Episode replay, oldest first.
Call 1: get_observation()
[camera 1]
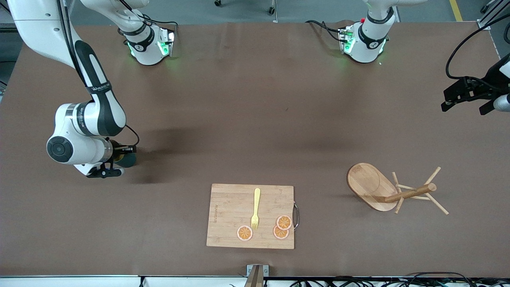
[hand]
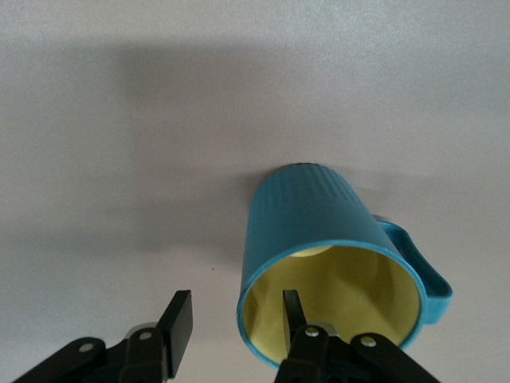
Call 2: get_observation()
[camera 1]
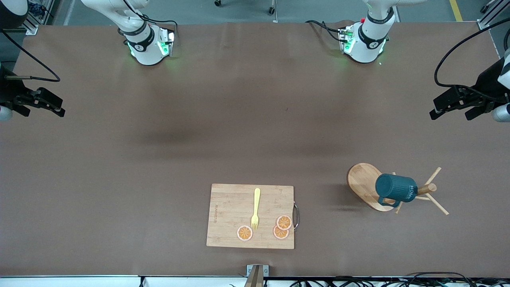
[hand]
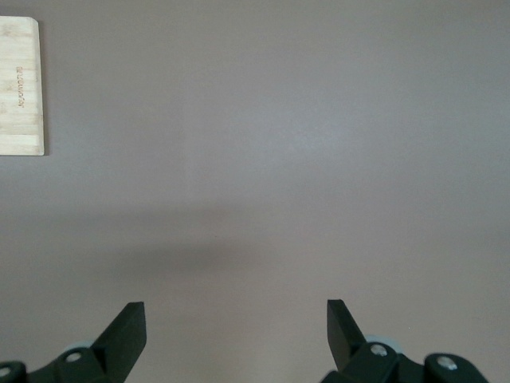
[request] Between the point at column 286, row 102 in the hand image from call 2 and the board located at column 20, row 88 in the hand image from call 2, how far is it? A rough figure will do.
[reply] Taking depth into account, the board located at column 20, row 88 in the hand image from call 2 and the point at column 286, row 102 in the hand image from call 2 are 47cm apart.
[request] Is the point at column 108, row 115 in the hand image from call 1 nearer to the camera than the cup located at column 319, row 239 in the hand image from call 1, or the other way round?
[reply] Measured from the camera, the closer of the cup located at column 319, row 239 in the hand image from call 1 and the point at column 108, row 115 in the hand image from call 1 is the cup located at column 319, row 239 in the hand image from call 1.
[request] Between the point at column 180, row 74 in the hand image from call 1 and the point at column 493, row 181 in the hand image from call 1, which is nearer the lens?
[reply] Of the point at column 493, row 181 in the hand image from call 1 and the point at column 180, row 74 in the hand image from call 1, the one in front from the camera's view is the point at column 180, row 74 in the hand image from call 1.
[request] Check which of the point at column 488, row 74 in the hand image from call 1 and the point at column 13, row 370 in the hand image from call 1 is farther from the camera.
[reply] As for the point at column 488, row 74 in the hand image from call 1 and the point at column 13, row 370 in the hand image from call 1, the farther away is the point at column 13, row 370 in the hand image from call 1.
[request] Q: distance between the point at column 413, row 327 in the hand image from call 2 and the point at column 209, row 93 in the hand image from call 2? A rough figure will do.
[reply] The straight-line distance between the point at column 413, row 327 in the hand image from call 2 and the point at column 209, row 93 in the hand image from call 2 is 60cm.
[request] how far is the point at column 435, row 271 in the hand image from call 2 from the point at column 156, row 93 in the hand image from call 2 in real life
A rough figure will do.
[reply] The Euclidean distance from the point at column 156, row 93 in the hand image from call 2 to the point at column 435, row 271 in the hand image from call 2 measures 63cm.
